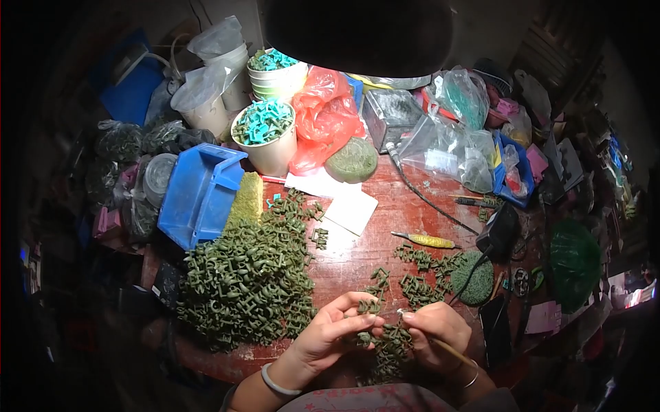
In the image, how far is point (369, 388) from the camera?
22.5 centimetres

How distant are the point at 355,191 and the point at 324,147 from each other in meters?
0.106

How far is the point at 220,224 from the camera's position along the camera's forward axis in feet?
1.034

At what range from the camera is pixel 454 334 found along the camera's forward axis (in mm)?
186

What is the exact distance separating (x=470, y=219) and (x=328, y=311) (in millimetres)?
351

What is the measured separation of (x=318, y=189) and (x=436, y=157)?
0.267 meters

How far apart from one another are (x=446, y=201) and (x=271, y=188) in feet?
1.206

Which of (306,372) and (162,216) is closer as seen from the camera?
(306,372)

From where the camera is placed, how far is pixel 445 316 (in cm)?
20.0

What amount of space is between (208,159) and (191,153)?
0.040 metres

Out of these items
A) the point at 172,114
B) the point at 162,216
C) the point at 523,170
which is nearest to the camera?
the point at 162,216

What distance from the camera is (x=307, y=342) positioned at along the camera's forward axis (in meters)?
0.231

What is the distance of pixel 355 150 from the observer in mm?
404

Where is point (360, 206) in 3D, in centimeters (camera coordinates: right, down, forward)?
(3.8, -1.7, 39.4)

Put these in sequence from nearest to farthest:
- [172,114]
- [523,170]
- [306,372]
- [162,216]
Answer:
1. [306,372]
2. [162,216]
3. [172,114]
4. [523,170]

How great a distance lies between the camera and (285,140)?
1.088 ft

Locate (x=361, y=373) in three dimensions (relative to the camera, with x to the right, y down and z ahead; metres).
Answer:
(0.037, 0.267, 0.285)

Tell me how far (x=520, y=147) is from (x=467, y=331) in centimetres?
54.4

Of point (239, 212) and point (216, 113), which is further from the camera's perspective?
point (216, 113)

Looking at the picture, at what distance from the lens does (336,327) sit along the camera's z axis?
232mm

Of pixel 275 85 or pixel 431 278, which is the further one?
pixel 431 278

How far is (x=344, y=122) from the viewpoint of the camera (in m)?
0.421

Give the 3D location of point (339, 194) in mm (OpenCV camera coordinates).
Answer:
(-1, -41, 400)
